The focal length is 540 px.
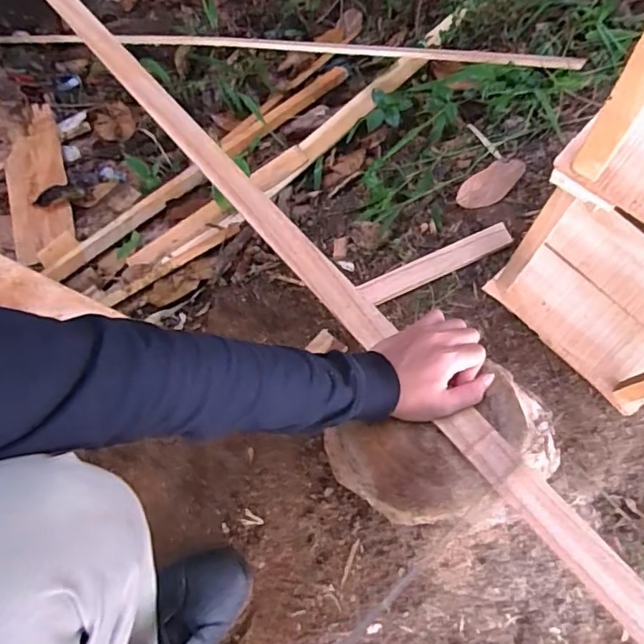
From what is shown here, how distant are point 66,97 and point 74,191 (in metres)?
0.246

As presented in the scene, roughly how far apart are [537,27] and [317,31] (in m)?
0.585

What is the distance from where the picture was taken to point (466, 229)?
0.790 metres

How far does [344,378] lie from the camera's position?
0.464m

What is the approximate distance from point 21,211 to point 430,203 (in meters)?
0.767

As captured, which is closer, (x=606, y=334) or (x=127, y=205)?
(x=606, y=334)

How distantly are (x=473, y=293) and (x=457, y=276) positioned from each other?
3.5cm

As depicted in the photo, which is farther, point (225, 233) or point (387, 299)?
point (225, 233)

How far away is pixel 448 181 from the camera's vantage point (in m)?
0.821

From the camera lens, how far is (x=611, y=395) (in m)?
0.649

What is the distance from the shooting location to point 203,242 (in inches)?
36.97

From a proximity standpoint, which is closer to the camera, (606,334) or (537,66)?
(606,334)

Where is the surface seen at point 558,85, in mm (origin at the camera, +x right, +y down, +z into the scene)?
(368, -368, 795)

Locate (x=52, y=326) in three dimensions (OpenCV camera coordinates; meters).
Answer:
(-0.150, 0.002, 0.315)

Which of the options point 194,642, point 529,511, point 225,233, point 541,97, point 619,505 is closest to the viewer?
point 529,511

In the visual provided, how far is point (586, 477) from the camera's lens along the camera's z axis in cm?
65.0

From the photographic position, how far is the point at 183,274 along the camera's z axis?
912 mm

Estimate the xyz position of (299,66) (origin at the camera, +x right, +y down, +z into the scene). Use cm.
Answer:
(-4.8, -56.6, 117.6)

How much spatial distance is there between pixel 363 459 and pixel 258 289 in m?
0.385

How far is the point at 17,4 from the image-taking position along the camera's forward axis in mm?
1463

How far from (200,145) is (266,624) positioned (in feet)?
1.912

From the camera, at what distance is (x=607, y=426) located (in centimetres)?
66.4

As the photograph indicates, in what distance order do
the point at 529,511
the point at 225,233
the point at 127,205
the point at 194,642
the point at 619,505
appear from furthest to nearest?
the point at 127,205 → the point at 225,233 → the point at 619,505 → the point at 194,642 → the point at 529,511
